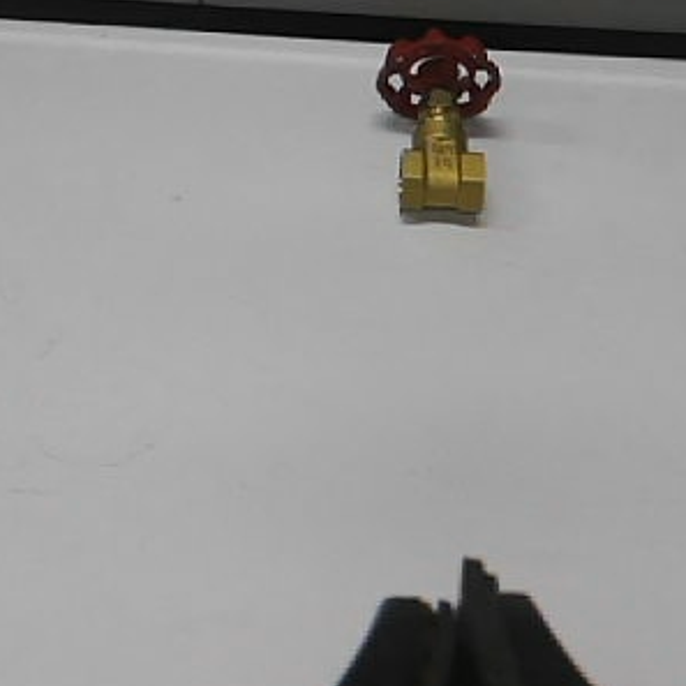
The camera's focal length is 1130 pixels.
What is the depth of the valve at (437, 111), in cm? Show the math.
True size ≈ 7.5 cm
Endpoints: (434, 207), (440, 30)
Apparent size = √((440 - 434)² + (207 - 30)²) = 177 px
Depth = focal length × true size / apparent size = 1130 × 7.5 / 177 = 47.9 cm
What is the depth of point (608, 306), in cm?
44.6
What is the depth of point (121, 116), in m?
0.489
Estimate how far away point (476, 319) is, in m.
0.435
